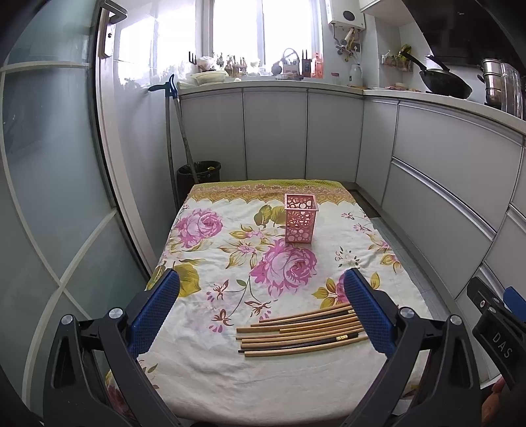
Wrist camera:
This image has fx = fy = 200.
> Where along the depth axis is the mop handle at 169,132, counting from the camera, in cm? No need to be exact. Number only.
77
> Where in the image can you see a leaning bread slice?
No leaning bread slice in this image
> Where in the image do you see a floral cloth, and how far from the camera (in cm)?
243,263, 44 centimetres
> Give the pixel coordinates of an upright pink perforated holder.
299,222
